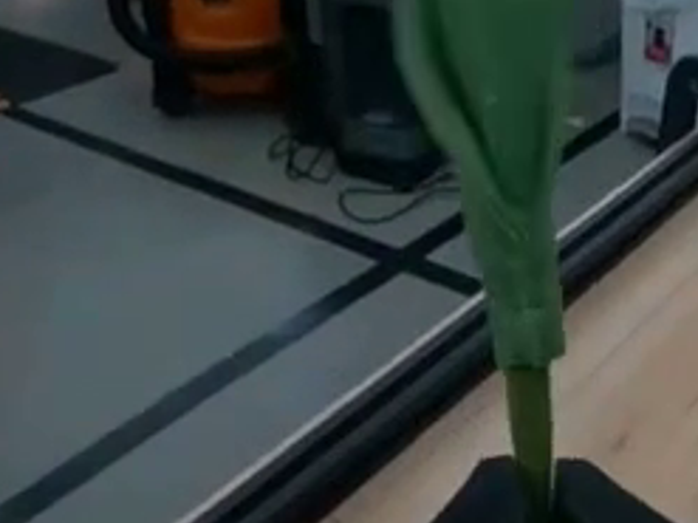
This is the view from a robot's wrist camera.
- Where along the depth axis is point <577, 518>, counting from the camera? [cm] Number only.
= 8.6
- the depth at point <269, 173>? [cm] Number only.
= 252.8
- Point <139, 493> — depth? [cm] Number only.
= 154.3
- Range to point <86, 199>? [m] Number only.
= 2.507
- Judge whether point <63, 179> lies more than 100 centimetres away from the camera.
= yes
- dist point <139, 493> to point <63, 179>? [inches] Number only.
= 51.3
